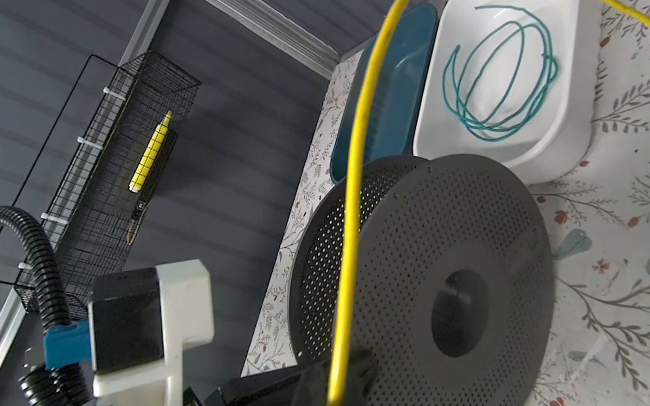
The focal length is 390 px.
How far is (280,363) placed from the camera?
2.073 feet

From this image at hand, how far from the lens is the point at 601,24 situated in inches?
13.62

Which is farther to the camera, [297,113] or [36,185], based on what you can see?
[297,113]

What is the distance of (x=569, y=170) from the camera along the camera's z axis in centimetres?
32.6

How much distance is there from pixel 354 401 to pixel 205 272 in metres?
0.098

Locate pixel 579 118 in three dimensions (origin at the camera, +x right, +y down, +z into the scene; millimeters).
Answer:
(204, -64, 301)

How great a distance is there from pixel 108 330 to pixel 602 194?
343 millimetres

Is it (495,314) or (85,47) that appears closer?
(495,314)

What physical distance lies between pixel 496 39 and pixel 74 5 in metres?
0.682

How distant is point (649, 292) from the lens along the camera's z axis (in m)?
0.263

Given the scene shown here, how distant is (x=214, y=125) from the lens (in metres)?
0.772

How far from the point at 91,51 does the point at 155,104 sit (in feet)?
0.425

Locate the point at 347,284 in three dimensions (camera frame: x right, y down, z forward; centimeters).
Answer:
(0.5, 1.8, 9.4)

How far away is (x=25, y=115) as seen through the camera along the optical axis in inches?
24.30

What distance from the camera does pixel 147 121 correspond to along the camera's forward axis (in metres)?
0.701

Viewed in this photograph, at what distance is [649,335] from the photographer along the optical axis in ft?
0.839

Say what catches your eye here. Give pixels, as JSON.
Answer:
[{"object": "yellow cable", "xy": [355, 133]}]

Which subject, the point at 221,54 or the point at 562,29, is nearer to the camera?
the point at 562,29
